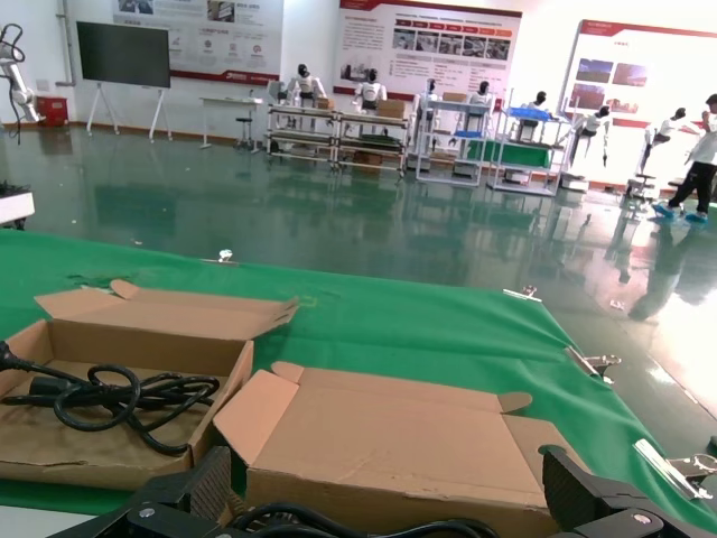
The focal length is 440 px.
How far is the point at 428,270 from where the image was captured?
9.966 feet

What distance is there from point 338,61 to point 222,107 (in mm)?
1703

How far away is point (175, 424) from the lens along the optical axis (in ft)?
1.384

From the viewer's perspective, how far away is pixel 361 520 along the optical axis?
1.038ft

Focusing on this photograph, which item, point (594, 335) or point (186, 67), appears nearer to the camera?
point (594, 335)

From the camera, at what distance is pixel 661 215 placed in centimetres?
534.2

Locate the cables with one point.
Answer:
(334, 527)

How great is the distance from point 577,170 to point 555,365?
606.9cm

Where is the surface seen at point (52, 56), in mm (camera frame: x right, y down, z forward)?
(-4066, -2836, 5713)

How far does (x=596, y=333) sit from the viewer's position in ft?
8.056

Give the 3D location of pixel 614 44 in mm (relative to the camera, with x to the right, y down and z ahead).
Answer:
(3204, -2877, 5481)

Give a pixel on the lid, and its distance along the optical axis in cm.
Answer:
(392,437), 39.6 cm

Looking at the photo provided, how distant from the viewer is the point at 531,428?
44.2 cm

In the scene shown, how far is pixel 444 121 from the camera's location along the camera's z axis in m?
5.835

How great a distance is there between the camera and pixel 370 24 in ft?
18.746

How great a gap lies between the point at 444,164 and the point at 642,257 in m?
2.762

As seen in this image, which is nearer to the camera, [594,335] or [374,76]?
[594,335]

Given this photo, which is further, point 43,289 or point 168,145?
point 168,145

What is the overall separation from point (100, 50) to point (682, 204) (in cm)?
778.3
